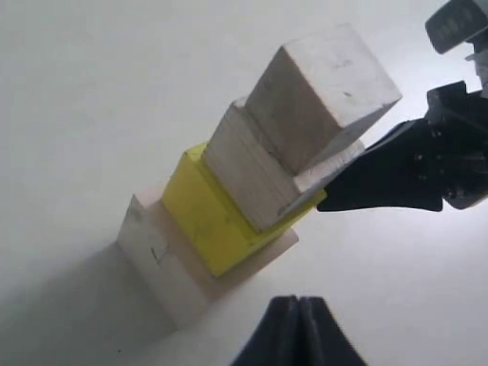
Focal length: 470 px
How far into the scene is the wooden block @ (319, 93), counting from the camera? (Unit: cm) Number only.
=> 16.8
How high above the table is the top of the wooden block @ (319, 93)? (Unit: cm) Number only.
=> 22.6
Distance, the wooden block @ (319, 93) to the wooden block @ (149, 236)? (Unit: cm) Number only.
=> 16.7
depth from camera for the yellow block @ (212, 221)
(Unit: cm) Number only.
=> 24.7
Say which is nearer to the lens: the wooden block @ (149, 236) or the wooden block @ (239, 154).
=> wooden block @ (239, 154)
